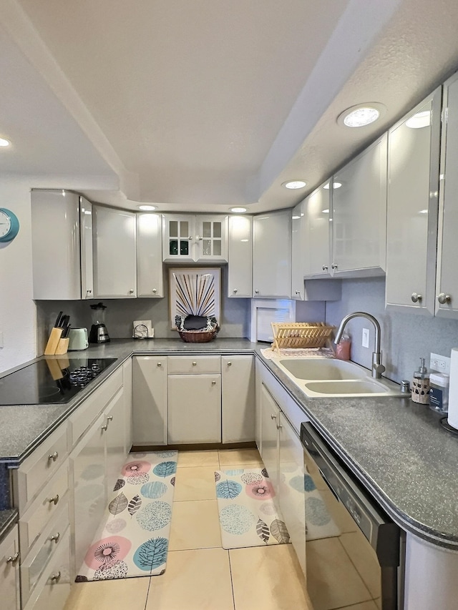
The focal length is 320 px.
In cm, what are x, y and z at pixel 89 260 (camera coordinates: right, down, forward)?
(-115, -37, 262)

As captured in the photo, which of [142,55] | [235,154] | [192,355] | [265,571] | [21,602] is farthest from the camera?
[192,355]

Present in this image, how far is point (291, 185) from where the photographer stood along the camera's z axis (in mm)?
2178

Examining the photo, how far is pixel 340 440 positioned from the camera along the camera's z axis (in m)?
1.07

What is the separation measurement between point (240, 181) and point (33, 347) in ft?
6.90

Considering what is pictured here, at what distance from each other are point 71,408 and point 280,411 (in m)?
1.09

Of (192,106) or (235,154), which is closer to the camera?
(192,106)

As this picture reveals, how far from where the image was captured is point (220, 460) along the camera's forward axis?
2623 mm

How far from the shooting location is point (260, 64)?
1.36 metres

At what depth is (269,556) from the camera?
5.52 feet

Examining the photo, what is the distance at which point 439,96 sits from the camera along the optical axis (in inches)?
40.6

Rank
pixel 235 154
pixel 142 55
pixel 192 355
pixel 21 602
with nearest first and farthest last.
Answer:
1. pixel 21 602
2. pixel 142 55
3. pixel 235 154
4. pixel 192 355

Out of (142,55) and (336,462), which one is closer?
(336,462)

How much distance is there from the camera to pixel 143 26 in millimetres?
1158

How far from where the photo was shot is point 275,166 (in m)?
2.07

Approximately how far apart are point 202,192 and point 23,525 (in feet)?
8.17

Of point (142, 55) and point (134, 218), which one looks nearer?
point (142, 55)

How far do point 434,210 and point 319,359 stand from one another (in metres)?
1.36

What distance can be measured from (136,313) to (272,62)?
2489 mm

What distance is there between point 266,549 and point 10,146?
8.51 ft

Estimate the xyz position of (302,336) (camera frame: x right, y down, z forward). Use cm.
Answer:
(59, 25, 256)

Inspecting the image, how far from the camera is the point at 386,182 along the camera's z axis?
1326 millimetres

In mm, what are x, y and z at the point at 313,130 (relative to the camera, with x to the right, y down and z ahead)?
(382, -786, 1429)
